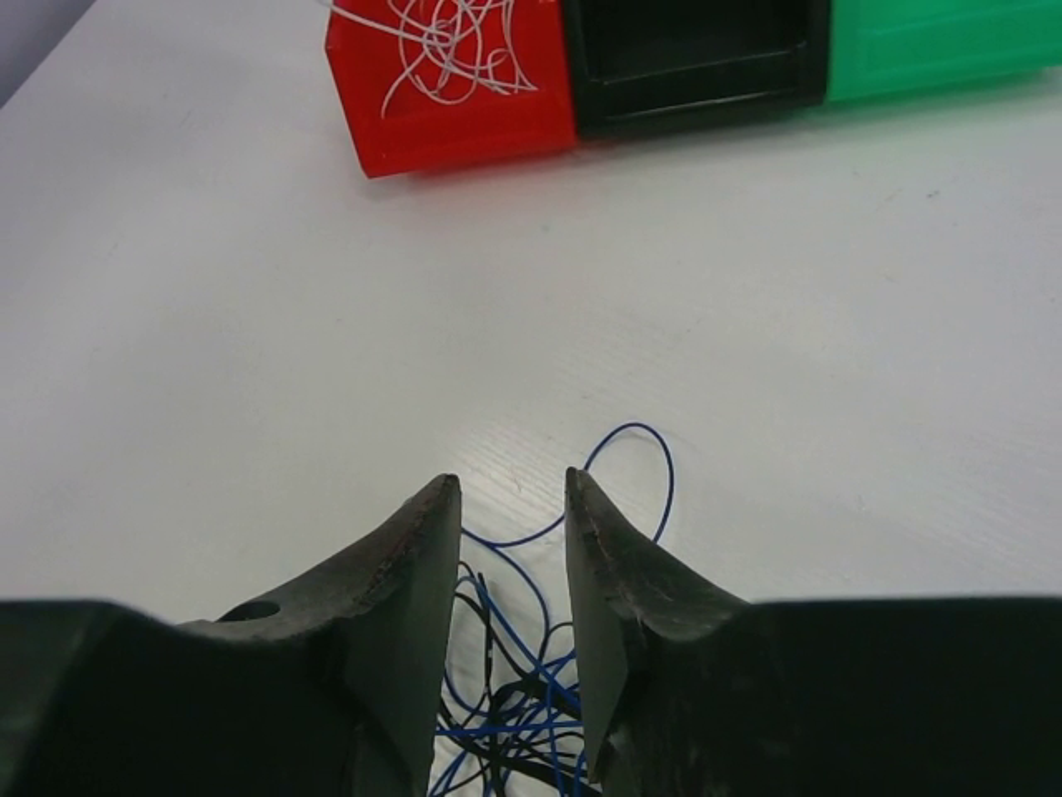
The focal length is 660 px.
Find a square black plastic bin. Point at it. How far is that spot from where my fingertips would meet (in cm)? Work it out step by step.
Where the fingertips would meet: pixel (511, 488), depth ≈ 14.9 cm
Square black plastic bin: pixel (709, 73), depth ≈ 31.1 cm
Forward = object depth - fingertip depth = 31.1 - 14.9 = 16.2 cm
Right of the fingertips ≈ 8.9 cm
Down from the fingertips ≈ -17.7 cm
Distance = √(forward² + right² + down²) = √(16.2² + 8.9² + (-17.7)²) = 25.6 cm
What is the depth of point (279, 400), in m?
0.352
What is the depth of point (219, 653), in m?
0.043
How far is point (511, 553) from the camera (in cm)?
29.4
